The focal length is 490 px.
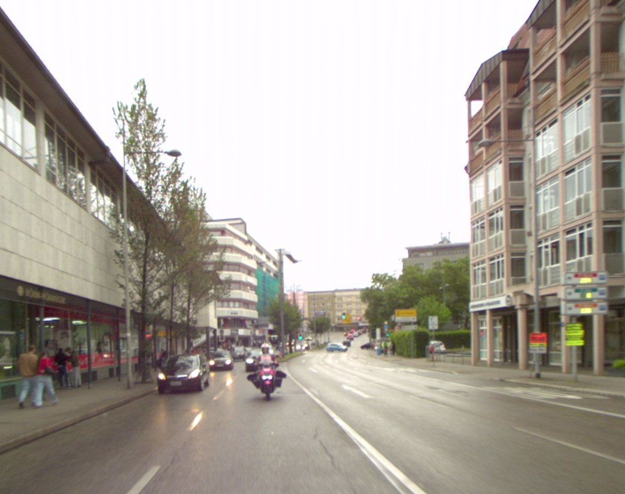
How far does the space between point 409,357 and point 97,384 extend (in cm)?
3673

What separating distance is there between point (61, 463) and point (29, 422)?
4.70 meters

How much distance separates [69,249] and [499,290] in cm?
2433

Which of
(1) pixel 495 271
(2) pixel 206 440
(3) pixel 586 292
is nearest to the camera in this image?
(2) pixel 206 440

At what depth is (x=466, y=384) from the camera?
70.7 ft

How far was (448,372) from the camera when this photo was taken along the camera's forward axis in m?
30.3

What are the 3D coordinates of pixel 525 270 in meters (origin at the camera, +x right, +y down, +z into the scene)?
(12.93, 1.82, 32.49)

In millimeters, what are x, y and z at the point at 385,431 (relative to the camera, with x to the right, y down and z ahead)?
(1412, 3658, 9365)

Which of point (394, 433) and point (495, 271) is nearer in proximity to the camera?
point (394, 433)

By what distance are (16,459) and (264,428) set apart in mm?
4575

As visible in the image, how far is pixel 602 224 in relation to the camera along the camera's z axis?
2288cm

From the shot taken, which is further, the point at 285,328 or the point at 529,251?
the point at 285,328

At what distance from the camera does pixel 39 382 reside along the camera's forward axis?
40.3 feet

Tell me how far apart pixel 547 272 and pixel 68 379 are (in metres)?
23.2

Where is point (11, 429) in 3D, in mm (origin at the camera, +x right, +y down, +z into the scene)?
(-6567, 3867, 9324)

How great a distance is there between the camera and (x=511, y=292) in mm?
29494

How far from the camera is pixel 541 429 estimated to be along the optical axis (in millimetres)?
9963

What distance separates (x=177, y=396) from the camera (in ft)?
54.5

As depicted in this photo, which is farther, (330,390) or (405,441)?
(330,390)

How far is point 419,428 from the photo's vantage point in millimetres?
9730

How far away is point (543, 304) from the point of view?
86.7ft

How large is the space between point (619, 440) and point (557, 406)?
17.6ft

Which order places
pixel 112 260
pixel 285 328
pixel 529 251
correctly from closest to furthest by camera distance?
pixel 112 260, pixel 529 251, pixel 285 328
